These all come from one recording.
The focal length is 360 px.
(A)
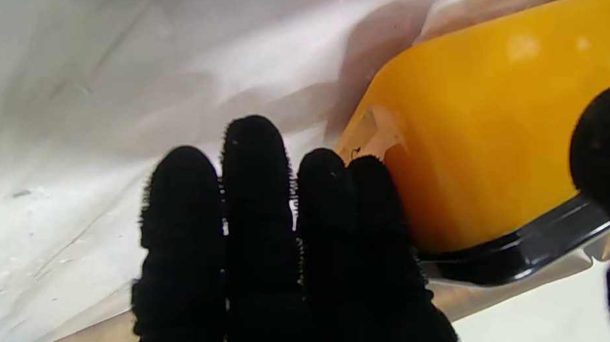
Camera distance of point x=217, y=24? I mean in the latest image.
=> Maybe 9.9cm.
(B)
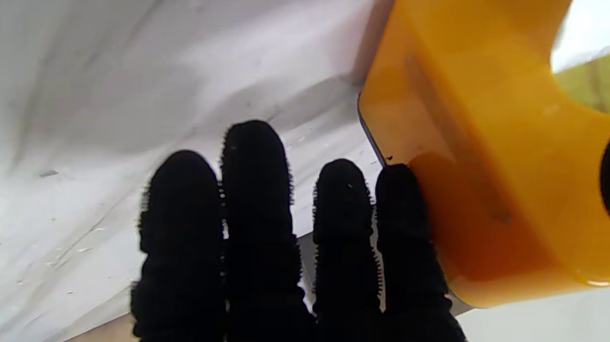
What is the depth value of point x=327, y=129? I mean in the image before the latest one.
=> About 18.7cm from the camera.
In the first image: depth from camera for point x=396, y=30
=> 12.8cm or so.
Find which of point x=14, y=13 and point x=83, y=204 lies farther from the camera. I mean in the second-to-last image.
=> Point x=83, y=204 is the more distant one.
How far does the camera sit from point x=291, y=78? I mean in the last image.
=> The camera is 14.6cm from point x=291, y=78.
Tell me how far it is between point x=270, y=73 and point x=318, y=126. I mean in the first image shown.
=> About 5.8cm, straight-line.
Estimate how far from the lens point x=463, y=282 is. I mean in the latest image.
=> I'd estimate 11.4cm.
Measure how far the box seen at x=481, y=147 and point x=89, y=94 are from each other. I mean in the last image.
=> Around 11.5cm, point to point.
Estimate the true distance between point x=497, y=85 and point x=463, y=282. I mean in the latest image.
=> I get 6.4cm.
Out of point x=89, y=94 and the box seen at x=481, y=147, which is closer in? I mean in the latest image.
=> Closer: the box seen at x=481, y=147
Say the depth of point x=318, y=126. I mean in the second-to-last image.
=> The depth is 18.0cm.
